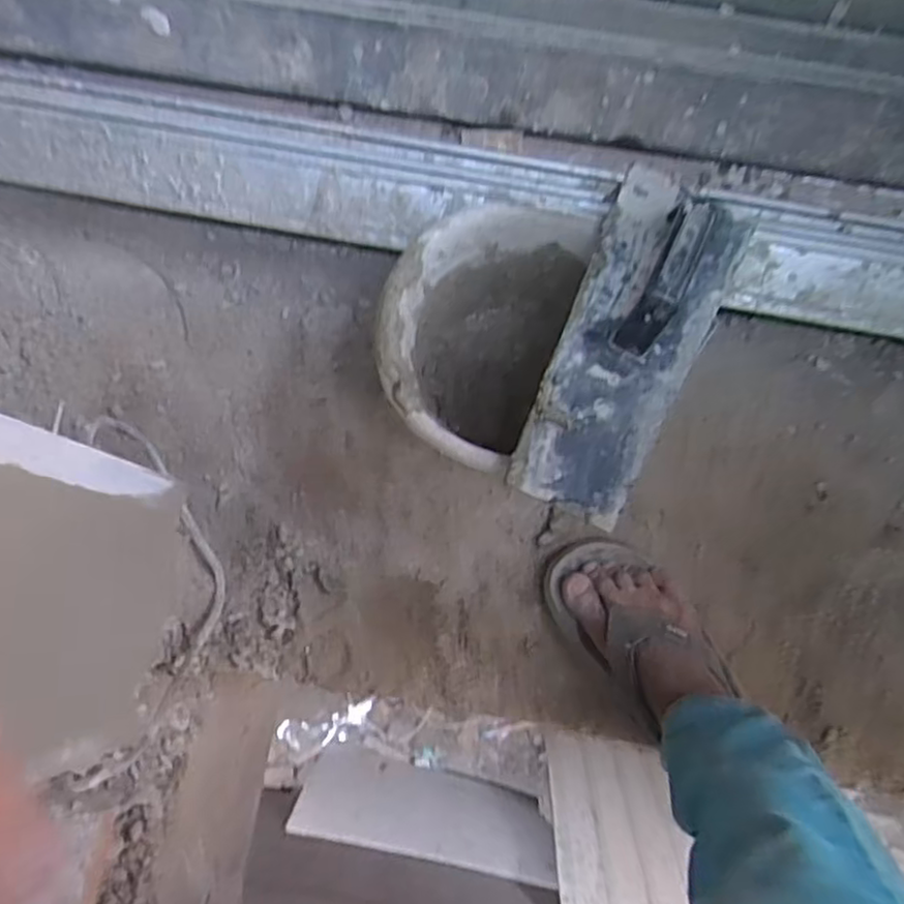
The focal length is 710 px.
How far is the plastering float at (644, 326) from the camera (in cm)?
55.9
